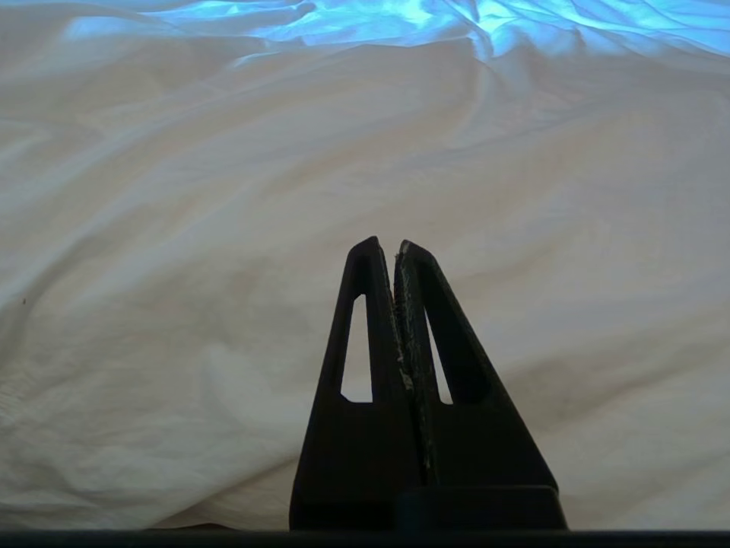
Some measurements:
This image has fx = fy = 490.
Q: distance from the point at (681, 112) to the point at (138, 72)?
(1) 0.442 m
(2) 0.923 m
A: (1) 0.442 m
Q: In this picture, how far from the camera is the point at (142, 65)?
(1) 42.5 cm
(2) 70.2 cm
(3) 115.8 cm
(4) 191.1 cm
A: (1) 42.5 cm
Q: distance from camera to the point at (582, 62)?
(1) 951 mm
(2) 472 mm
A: (2) 472 mm
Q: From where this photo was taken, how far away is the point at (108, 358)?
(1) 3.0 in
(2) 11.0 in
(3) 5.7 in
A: (2) 11.0 in
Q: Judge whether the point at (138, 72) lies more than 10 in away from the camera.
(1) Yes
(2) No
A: (1) Yes
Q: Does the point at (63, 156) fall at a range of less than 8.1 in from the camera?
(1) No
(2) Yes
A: (1) No
